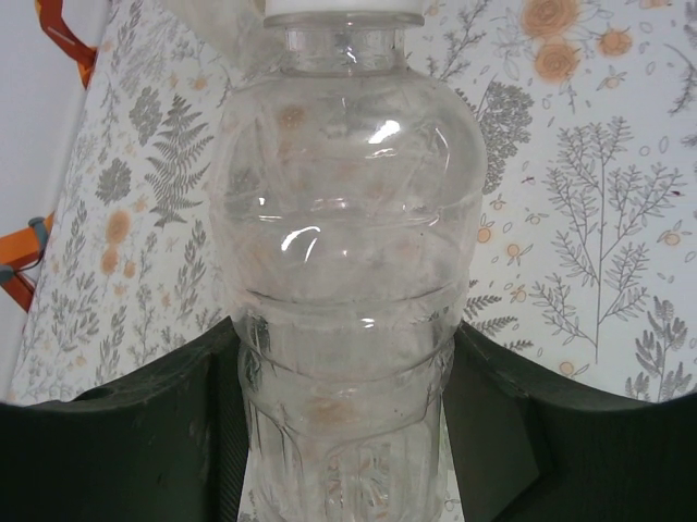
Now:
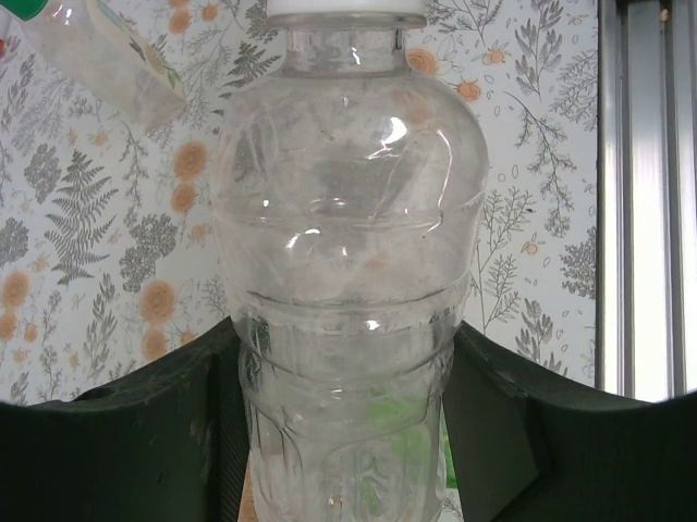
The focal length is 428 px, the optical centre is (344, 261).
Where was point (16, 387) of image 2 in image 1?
[116, 318]
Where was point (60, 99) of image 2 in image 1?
[164, 41]
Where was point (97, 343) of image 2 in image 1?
[187, 286]
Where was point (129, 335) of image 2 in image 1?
[216, 283]
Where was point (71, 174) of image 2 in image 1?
[171, 118]
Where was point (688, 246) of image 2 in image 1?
out of view
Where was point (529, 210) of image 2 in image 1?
[676, 193]
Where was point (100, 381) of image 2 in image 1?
[188, 323]
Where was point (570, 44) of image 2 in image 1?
out of view
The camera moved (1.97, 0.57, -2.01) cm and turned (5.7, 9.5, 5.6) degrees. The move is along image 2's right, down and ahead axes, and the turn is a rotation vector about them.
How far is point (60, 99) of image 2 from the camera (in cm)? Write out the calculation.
Match in image 1: (164, 41)
Lens distortion: small
Corrected for the turn = (164, 41) rotated by (-5.7, -9.5, -5.6) degrees = (64, 98)
Disparity in x = 64 - 60 = 4 px, too small to triangulate
Depth ≈ 51.2 cm
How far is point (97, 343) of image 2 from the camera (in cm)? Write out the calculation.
Match in image 1: (187, 286)
Lens distortion: small
Corrected for the turn = (187, 286) rotated by (-5.7, -9.5, -5.6) degrees = (103, 353)
Disparity in y = 353 - 343 = 10 px
Pixels from centre = 353 - 261 = 92 px
Depth = (focal length · move down - pixels from centre · move ahead) / disparity = (428 · 0.57 - 92 · (-2.01)) / 10 = (243.96 - (-184.92)) / 10 = 428.88 / 10 = 42.9 cm
